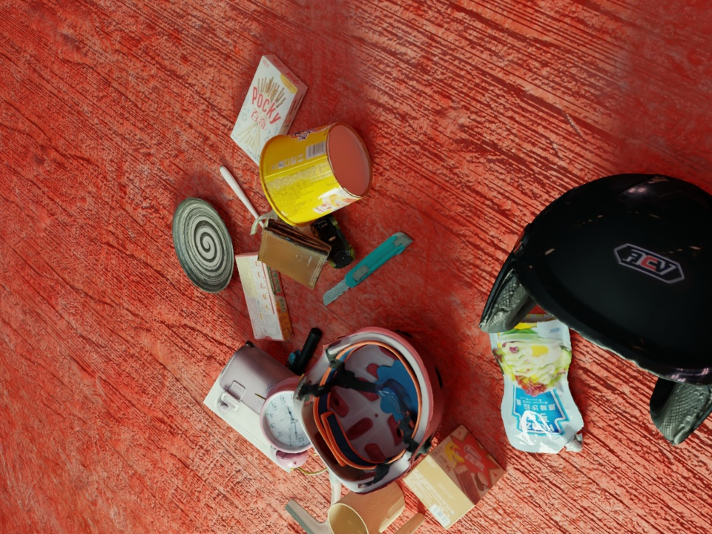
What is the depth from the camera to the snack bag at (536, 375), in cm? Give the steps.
Opposite edges: (529, 315), (550, 453)
Real size across the view ≈ 18.2 cm
Apparent size = √((550 − 529)² + (453 − 315)²) = 140 px
Focal length ≈ 680 px
Distance = focal length × real size ÷ apparent size = 680 × 18.2 ÷ 140 = 88.4 cm
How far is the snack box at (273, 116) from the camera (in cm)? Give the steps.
Opposite edges: (287, 67), (247, 155)
Real size across the view ≈ 15.0 cm
Apparent size = √((287 − 247)² + (155 − 67)²) = 97 px
Distance = focal length × real size ÷ apparent size = 680 × 15.0 ÷ 97 = 105.2 cm
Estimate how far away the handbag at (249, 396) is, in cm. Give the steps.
Opposite edges: (208, 392), (298, 466)
Real size across the view ≈ 19.9 cm
Apparent size = √((298 − 208)² + (466 − 392)²) = 117 px
Distance = focal length × real size ÷ apparent size = 680 × 19.9 ÷ 117 = 115.7 cm
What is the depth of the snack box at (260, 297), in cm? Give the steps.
Opposite edges: (253, 252), (275, 340)
Real size across the view ≈ 15.7 cm
Apparent size = √((275 − 253)² + (340 − 252)²) = 91 px
Distance = focal length × real size ÷ apparent size = 680 × 15.7 ÷ 91 = 117.3 cm
